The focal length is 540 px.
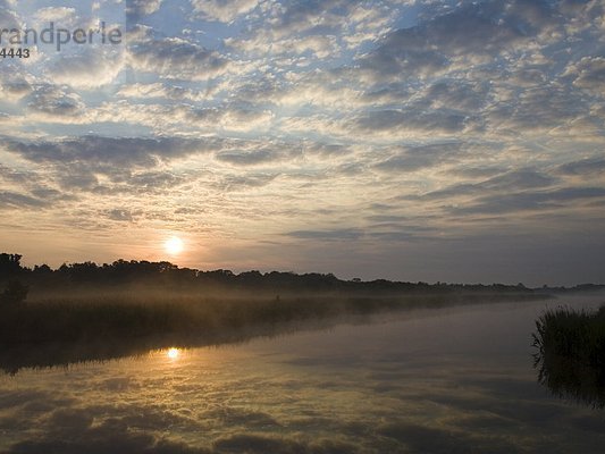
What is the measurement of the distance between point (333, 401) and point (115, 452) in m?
5.79

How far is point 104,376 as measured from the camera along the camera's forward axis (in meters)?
16.8

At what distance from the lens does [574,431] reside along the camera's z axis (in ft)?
36.3

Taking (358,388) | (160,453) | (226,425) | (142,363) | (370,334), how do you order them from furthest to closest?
1. (370,334)
2. (142,363)
3. (358,388)
4. (226,425)
5. (160,453)

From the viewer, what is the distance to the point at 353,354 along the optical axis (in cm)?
2294

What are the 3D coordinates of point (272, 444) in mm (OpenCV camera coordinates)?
(-558, 4106, 10210)

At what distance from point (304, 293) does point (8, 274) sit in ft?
129

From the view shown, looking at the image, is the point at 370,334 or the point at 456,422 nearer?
the point at 456,422

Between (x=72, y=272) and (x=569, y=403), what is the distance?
57228mm

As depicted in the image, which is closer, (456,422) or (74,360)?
(456,422)

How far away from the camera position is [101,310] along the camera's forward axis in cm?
2736

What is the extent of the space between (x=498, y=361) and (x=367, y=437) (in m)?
11.7

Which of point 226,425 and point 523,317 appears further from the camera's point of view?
point 523,317

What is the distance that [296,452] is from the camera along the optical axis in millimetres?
9763

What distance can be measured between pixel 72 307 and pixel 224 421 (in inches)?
699

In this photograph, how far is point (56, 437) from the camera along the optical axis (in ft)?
34.3

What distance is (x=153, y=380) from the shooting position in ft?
52.9

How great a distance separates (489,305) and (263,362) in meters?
64.0

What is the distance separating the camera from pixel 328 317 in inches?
1882

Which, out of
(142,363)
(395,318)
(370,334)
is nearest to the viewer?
(142,363)

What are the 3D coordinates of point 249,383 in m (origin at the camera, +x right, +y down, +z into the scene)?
(-1.59, 4.65, 16.07)

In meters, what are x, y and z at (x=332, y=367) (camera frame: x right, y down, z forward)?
(1.05, 5.03, 19.40)

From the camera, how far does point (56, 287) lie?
1959 inches
